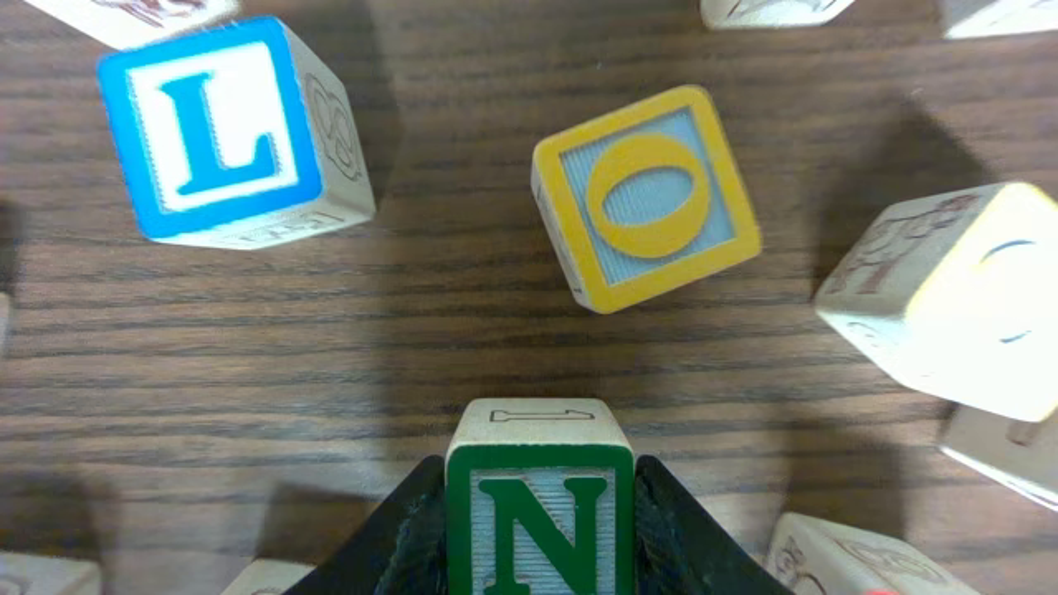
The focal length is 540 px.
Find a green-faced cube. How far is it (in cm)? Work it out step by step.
Pixel: (541, 463)
Edge pixels: (447, 496), (630, 496)
Size in the image = 630 - 447 = 183 px
Actual size ≈ 2.8 cm
Depth = focal length · actual size / size in the image = 540 · 2.8 / 183 = 8.3 cm
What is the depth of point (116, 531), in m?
0.116
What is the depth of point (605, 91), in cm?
11.4
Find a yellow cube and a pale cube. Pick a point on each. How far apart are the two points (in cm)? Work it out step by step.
Yellow cube: at (637, 182), depth ≈ 8.5 cm
Pale cube: at (938, 295), depth ≈ 8.7 cm
Difference across the image ≈ 5.3 cm
Depth difference = 8.7 - 8.5 = 0.2 cm
Total distance = √(difference across the image² + depth difference²) = √(5.3² + 0.2²) = 5.3 cm
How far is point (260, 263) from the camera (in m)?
0.114
